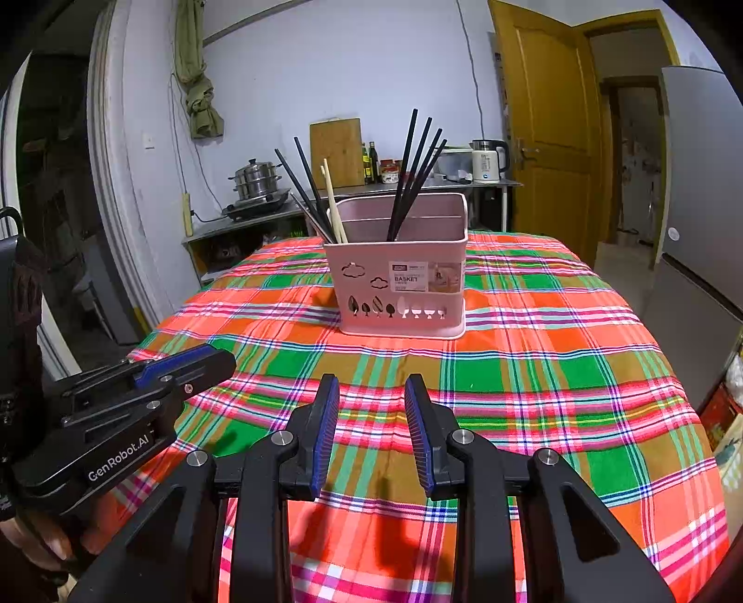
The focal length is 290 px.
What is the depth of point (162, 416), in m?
0.089
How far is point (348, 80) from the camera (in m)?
1.346
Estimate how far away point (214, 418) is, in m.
0.237
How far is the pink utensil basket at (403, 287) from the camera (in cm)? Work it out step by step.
Actual span ≈ 13.9 cm
Opposite edges: (328, 262), (464, 266)
Span in the image = √((464 − 328)² + (266 − 262)²) = 136 px
Depth = focal length × actual span / span in the image = 290 × 13.9 / 136 = 29.6 cm
